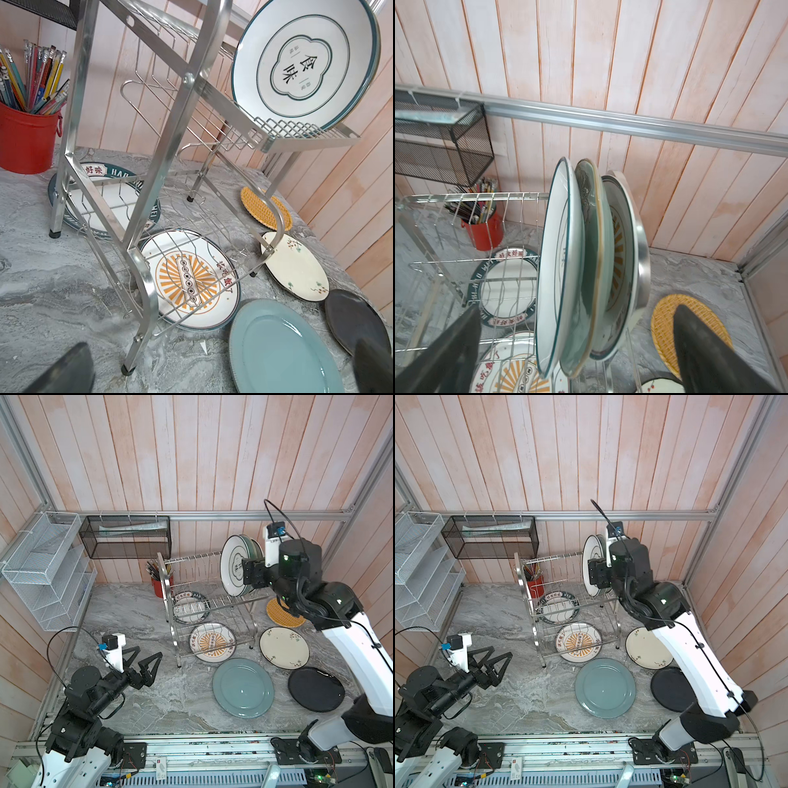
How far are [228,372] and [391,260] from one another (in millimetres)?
605

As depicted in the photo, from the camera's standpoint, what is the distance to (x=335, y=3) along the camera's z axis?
0.334 m

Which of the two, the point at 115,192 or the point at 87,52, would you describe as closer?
the point at 87,52

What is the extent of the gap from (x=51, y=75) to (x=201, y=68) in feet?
1.272

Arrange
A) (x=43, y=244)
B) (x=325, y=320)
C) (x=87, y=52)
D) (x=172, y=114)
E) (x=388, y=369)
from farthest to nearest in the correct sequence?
(x=325, y=320) → (x=43, y=244) → (x=87, y=52) → (x=172, y=114) → (x=388, y=369)

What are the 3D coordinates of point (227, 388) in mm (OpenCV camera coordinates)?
(46, 260, 372)

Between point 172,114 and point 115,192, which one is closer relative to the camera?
point 172,114

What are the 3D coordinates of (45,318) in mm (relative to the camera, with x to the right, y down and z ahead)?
(-190, 146, 352)

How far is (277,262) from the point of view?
61.5cm

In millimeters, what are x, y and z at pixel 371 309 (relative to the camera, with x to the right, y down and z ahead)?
(442, 269, 616)

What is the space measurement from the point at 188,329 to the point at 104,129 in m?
0.482

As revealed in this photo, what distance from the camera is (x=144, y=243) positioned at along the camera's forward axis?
1.633ft

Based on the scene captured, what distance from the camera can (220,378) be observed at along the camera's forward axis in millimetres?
377

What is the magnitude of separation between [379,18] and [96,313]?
100.4 centimetres

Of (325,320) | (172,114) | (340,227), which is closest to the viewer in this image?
(172,114)

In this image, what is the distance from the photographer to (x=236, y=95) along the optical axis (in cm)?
41.1

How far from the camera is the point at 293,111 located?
369 mm

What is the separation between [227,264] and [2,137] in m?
0.447

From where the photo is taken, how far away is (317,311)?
0.561 m

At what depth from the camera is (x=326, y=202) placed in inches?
33.89

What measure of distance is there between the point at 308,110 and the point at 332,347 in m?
0.441

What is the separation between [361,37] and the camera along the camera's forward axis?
0.312m

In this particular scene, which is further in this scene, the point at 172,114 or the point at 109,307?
the point at 109,307
